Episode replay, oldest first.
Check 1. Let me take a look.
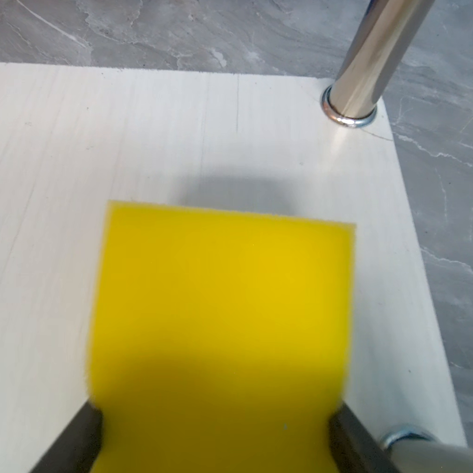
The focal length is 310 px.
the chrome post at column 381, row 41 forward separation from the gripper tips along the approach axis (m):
0.090
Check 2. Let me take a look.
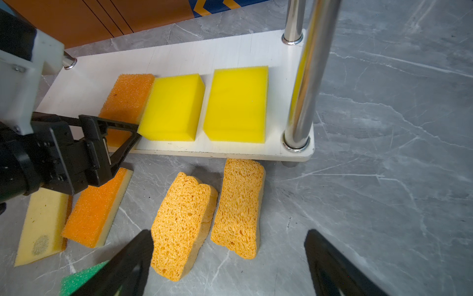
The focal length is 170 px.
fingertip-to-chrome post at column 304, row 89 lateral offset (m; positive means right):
0.048
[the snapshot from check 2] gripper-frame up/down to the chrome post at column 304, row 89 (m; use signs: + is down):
-0.068
